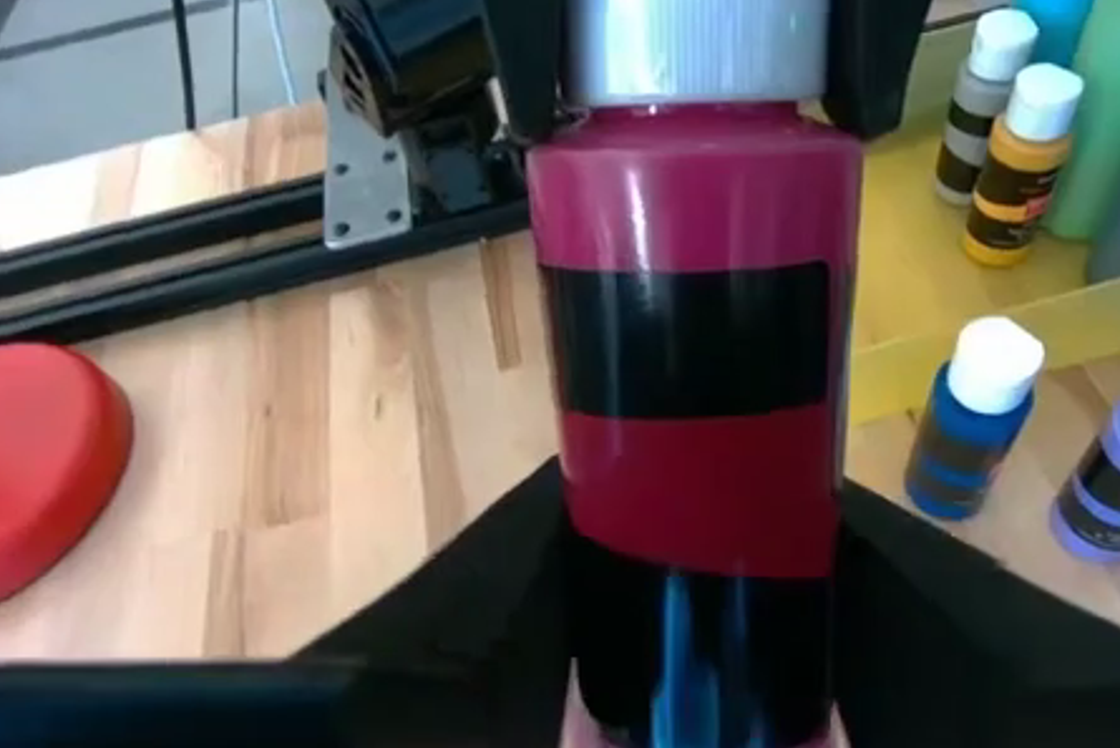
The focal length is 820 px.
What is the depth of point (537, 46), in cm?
7.1
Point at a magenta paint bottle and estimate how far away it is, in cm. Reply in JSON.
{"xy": [695, 190], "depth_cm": 6.9}
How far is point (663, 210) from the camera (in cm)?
7.0
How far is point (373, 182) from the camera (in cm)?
47.7
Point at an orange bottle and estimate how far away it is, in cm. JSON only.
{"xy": [1030, 142], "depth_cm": 35.6}
